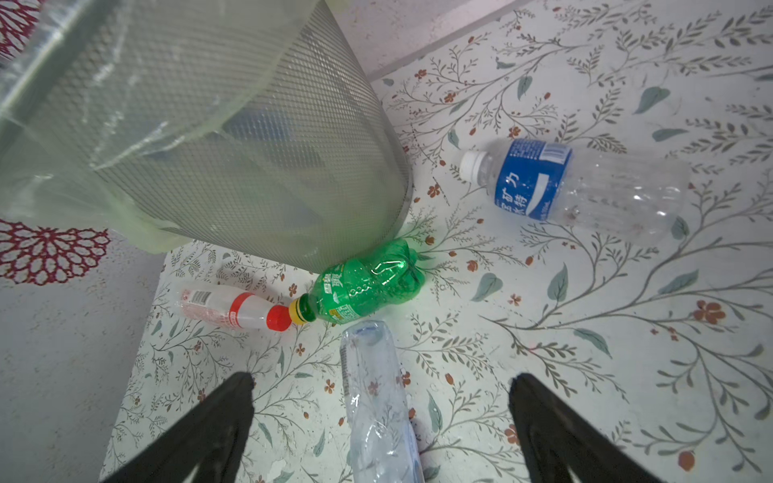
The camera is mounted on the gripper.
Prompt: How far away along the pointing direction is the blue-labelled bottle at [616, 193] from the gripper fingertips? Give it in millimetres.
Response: Approx. 126 millimetres

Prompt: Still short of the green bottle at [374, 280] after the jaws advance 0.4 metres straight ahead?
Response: Nope

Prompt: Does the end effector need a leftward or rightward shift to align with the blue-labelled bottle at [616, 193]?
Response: Right

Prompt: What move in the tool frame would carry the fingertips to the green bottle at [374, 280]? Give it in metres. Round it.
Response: 0.01 metres to the left; 0.07 metres down; 0.17 metres forward

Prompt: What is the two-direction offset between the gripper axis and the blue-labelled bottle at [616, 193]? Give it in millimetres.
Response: 166 millimetres to the right; 27 millimetres up

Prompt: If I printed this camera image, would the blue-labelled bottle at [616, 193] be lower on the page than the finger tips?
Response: Nope

